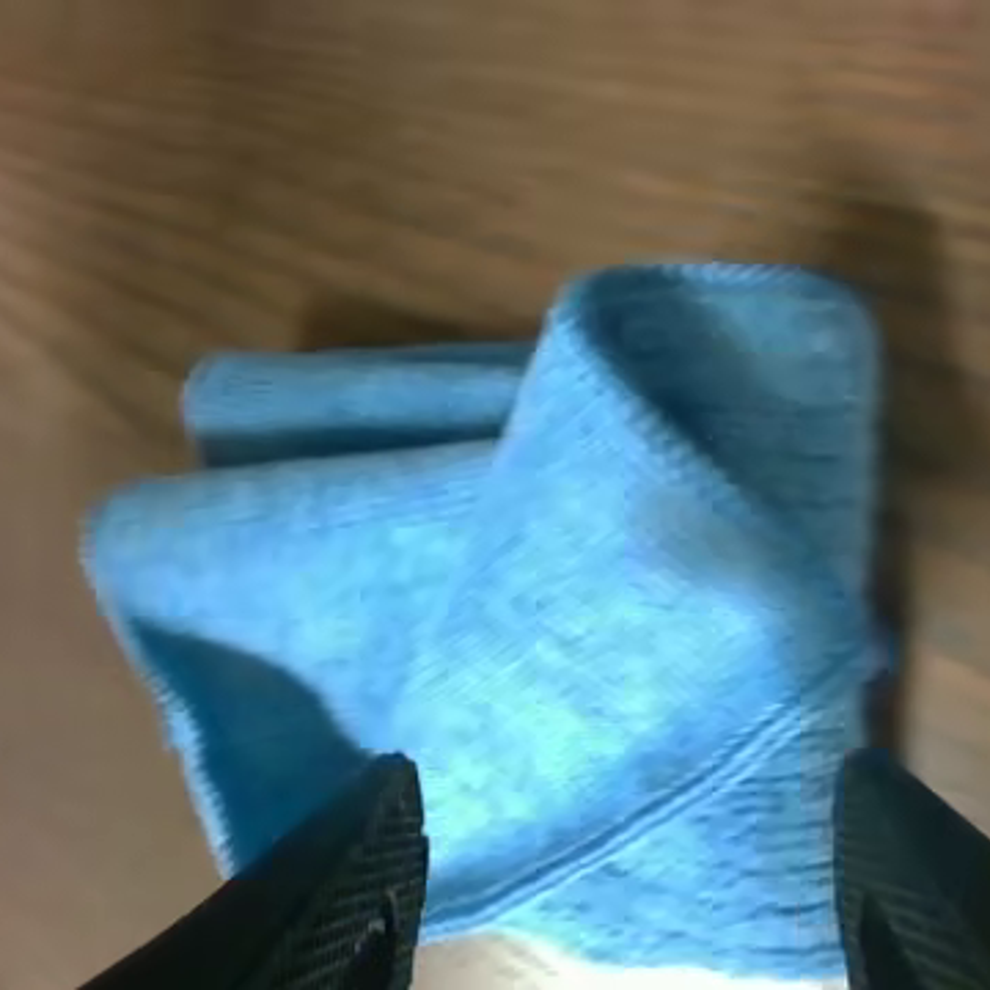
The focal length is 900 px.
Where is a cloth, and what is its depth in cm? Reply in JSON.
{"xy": [499, 565], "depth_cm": 13.6}
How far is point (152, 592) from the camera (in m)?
0.178
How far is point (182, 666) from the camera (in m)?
0.178
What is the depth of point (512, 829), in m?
0.149
